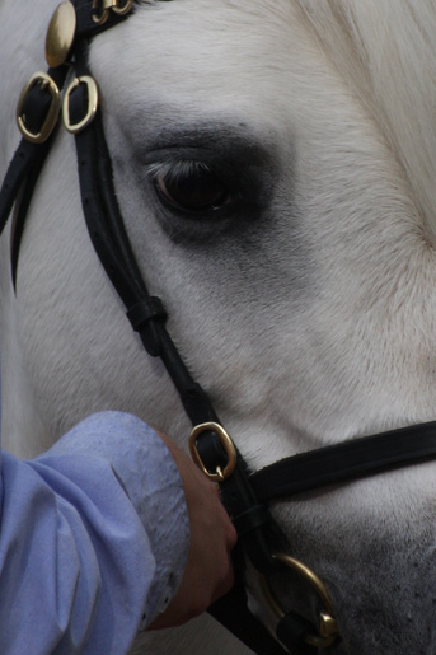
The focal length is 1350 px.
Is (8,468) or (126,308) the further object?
(126,308)

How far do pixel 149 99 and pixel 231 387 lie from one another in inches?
10.0

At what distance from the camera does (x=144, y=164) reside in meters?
1.16

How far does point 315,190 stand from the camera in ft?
3.57

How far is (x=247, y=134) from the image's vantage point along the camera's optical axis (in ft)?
3.55

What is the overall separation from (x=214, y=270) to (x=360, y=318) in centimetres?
14

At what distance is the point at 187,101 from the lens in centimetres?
111

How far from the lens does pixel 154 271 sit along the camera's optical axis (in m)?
1.18

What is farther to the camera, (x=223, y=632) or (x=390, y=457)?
(x=223, y=632)

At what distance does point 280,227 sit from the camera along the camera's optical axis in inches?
43.3

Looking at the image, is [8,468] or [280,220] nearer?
[8,468]

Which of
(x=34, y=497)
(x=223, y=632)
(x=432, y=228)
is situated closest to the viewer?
(x=34, y=497)

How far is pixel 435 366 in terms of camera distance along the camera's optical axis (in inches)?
42.1

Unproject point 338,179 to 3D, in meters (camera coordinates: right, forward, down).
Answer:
(0.10, 1.08, -0.12)

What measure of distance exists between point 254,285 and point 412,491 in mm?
211

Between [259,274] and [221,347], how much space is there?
0.25 feet

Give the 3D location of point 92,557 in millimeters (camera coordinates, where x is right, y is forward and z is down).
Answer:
(-86, 944, 157)

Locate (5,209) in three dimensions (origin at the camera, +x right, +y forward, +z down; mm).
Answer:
(-206, 1315, -115)

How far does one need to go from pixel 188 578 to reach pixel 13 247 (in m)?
0.41

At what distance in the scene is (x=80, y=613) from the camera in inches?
36.4

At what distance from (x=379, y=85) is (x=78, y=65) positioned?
0.97 ft

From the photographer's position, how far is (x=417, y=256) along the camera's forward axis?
1.08 meters

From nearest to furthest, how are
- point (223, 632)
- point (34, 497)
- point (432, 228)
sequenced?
point (34, 497) < point (432, 228) < point (223, 632)
